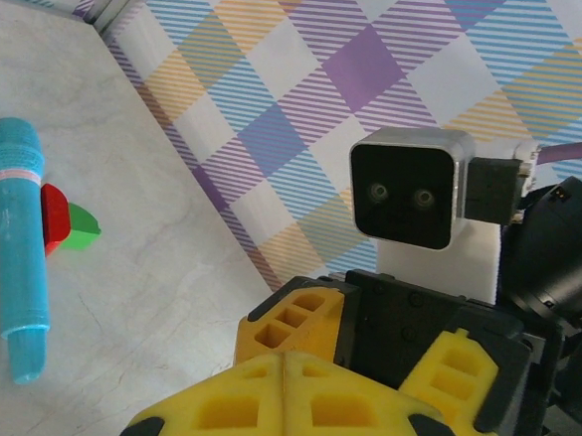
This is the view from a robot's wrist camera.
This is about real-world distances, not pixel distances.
- spatial distance the spot at (455,430) to the spot at (155,214): 0.46 m
- farther from viewpoint the spot at (481,169) vs the spot at (362,8): the spot at (362,8)
- farther from camera (the spot at (136,117) vs the spot at (143,292)): the spot at (136,117)
